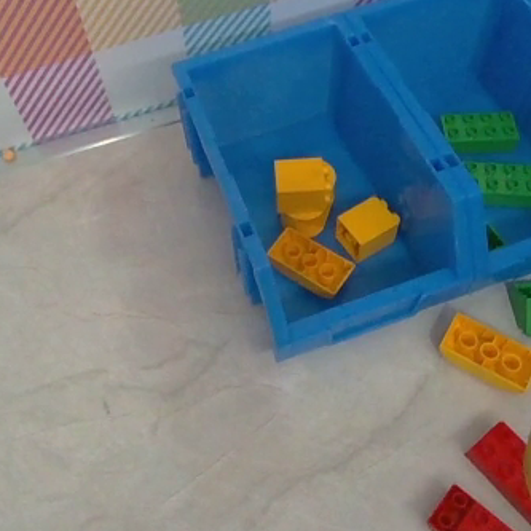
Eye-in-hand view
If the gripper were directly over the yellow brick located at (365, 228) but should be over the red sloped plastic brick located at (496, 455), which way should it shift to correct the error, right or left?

Right

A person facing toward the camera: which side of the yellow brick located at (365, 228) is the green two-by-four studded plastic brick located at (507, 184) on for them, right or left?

Left

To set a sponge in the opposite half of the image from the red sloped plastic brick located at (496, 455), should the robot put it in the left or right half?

Left

